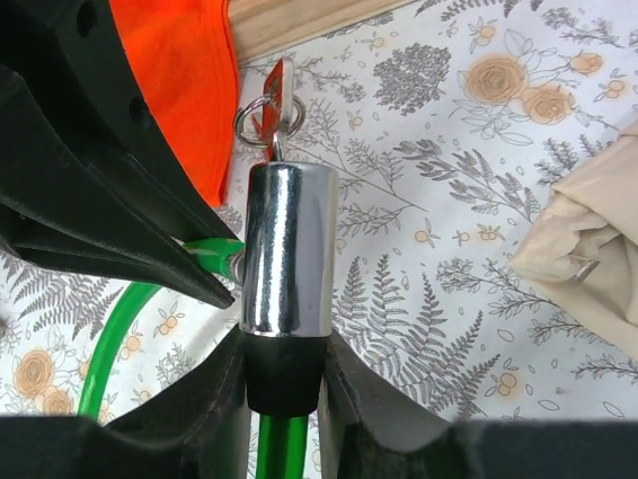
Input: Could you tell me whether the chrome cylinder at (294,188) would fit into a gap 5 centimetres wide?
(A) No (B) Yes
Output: B
